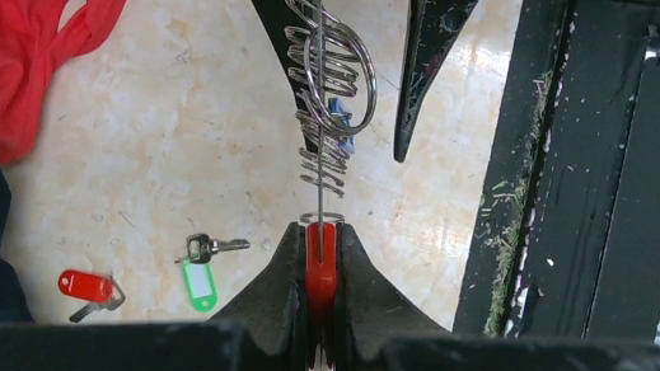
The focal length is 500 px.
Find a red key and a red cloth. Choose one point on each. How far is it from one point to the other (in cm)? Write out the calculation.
Red key: at (87, 287), depth ~ 41.5 cm
Red cloth: at (4, 46), depth ~ 38.6 cm
Gap in the image plane ~ 20.3 cm
Depth gap = 41.5 - 38.6 = 2.9 cm
Straight-line distance = sqrt(gap in the image plane**2 + depth gap**2) = sqrt(20.3**2 + 2.9**2) = 20.5 cm
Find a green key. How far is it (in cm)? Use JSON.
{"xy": [201, 276], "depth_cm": 41.3}
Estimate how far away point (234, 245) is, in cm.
41.2
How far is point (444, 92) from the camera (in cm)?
40.7
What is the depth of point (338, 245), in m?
0.124
